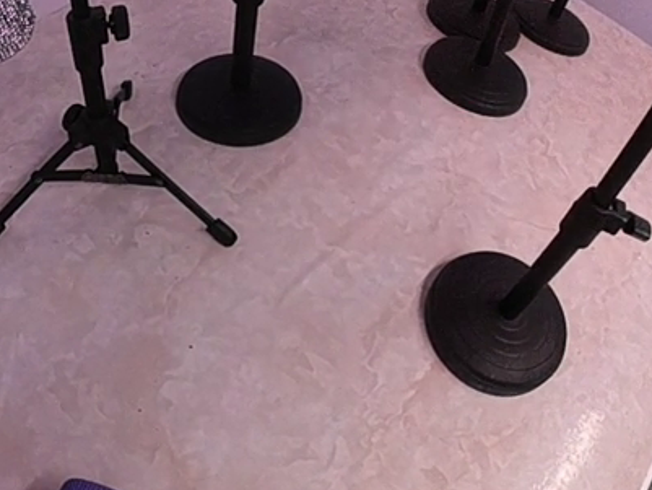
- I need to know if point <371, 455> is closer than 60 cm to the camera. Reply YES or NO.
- YES.
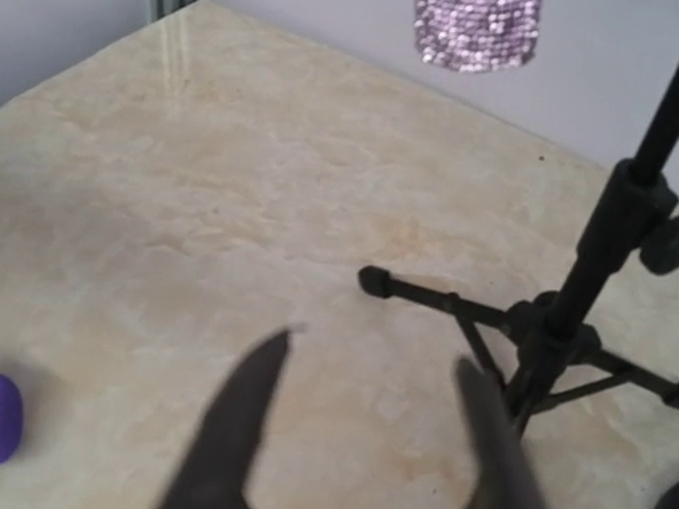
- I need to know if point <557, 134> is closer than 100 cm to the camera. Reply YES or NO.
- YES.
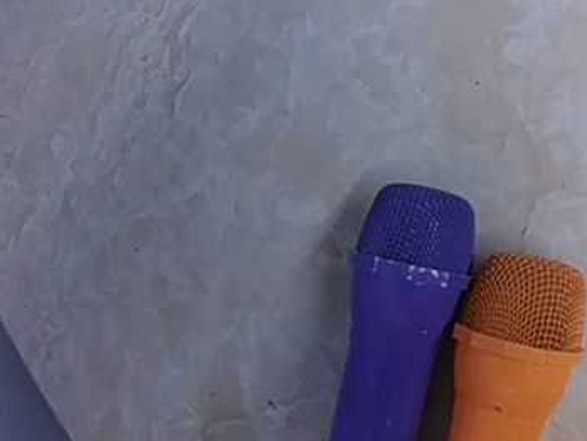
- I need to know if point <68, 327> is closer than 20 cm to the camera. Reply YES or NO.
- NO.
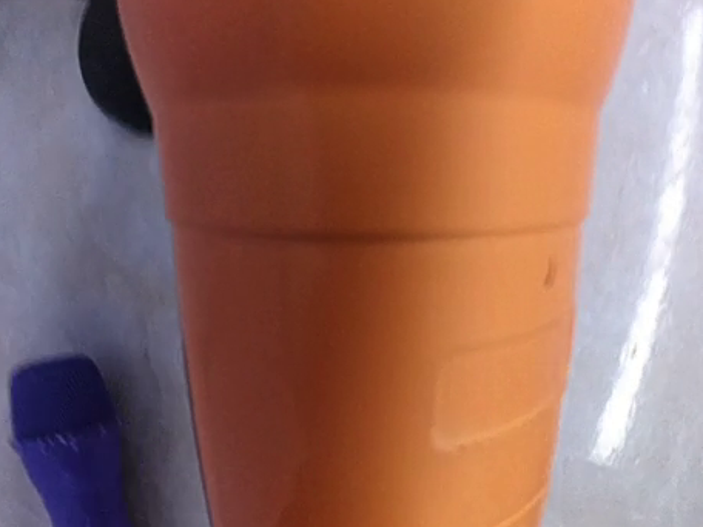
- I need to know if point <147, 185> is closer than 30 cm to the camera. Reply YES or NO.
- YES.
